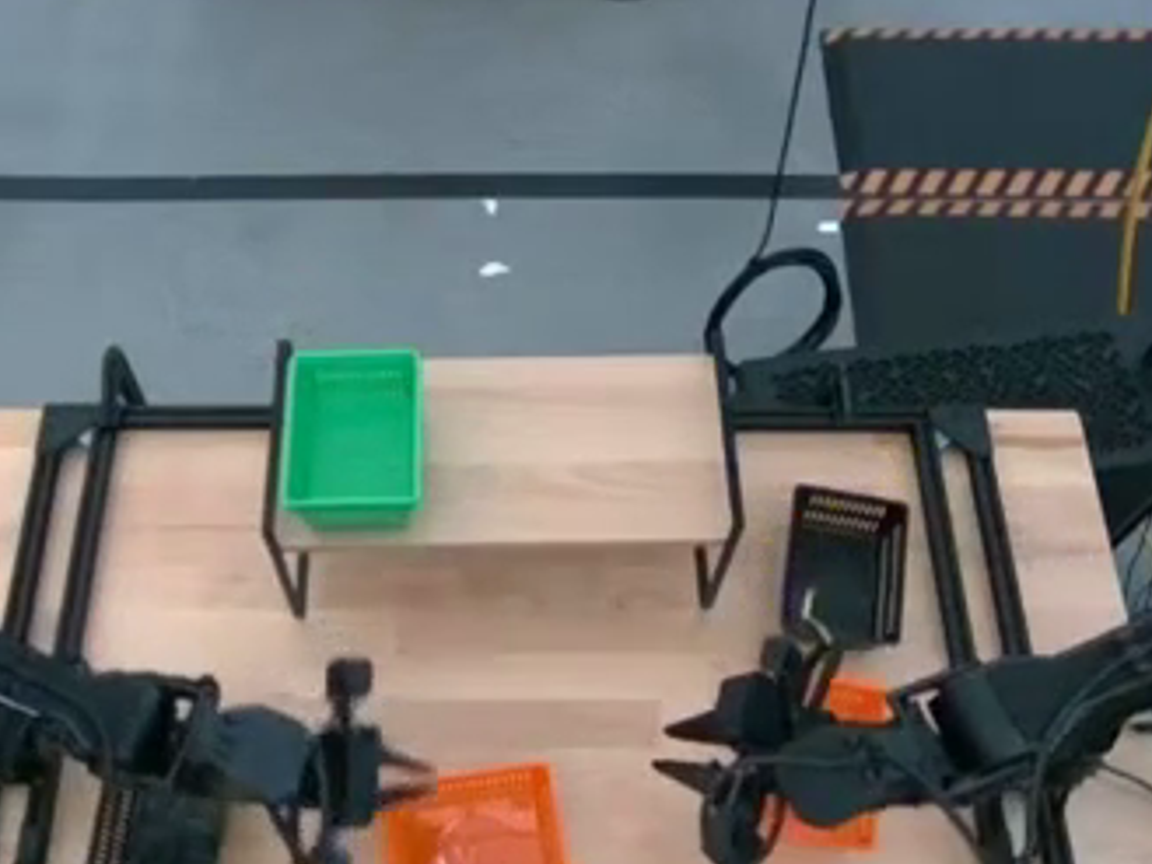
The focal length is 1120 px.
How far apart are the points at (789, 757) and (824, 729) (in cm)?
8.1
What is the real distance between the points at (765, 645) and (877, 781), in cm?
19.2
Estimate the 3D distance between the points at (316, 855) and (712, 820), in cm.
30.3
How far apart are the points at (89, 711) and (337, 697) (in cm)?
18.9
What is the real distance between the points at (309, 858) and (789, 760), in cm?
37.1
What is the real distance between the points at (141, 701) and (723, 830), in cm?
41.4
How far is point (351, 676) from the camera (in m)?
0.865
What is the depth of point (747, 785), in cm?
79.2
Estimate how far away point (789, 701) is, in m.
0.766
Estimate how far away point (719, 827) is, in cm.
75.4
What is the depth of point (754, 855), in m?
0.768
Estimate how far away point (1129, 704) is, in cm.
84.2
